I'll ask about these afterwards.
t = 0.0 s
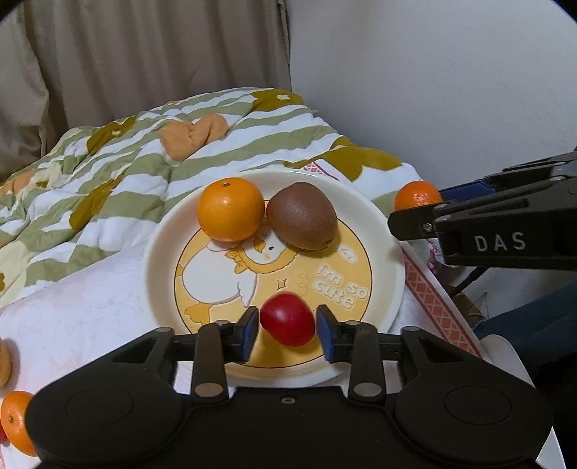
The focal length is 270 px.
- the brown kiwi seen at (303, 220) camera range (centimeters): 21
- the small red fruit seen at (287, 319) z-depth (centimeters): 14
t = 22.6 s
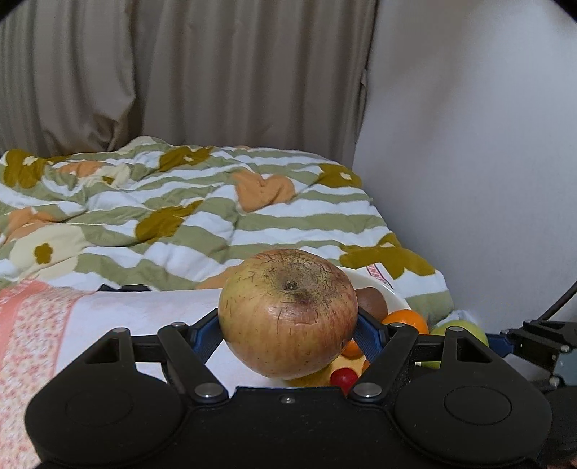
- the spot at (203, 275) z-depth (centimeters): 58
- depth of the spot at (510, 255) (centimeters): 52
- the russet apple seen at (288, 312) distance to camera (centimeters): 11
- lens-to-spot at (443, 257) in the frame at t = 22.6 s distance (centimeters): 77
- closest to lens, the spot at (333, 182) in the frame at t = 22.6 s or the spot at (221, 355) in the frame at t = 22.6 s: spot at (221, 355) in the frame at t = 22.6 s
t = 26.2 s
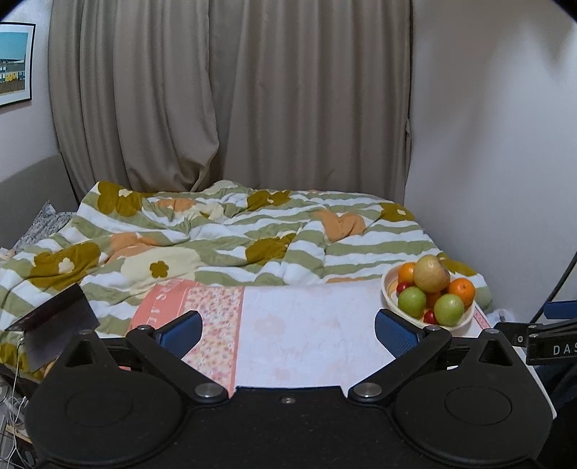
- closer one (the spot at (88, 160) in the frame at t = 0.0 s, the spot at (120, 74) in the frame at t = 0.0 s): spot at (88, 160) in the frame at t = 0.0 s
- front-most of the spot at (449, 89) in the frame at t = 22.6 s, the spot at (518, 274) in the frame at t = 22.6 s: spot at (518, 274) in the frame at t = 22.6 s
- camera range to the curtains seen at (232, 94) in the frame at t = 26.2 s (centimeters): 123
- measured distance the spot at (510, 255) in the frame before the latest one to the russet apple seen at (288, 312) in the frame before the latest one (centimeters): 70
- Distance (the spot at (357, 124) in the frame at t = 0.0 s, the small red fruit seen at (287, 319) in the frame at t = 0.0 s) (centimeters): 87
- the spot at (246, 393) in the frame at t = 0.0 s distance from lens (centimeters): 6
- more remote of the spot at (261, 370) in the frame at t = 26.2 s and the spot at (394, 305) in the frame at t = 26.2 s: spot at (394, 305) in the frame at t = 26.2 s
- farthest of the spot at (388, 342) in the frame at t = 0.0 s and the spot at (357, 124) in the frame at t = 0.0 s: spot at (357, 124) in the frame at t = 0.0 s
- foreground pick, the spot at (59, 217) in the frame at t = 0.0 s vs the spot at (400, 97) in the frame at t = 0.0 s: spot at (59, 217) in the frame at t = 0.0 s
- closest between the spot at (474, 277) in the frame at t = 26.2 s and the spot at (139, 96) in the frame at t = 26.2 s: spot at (474, 277) in the frame at t = 26.2 s
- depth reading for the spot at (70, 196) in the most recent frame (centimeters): 124
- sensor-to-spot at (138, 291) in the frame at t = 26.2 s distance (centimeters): 75
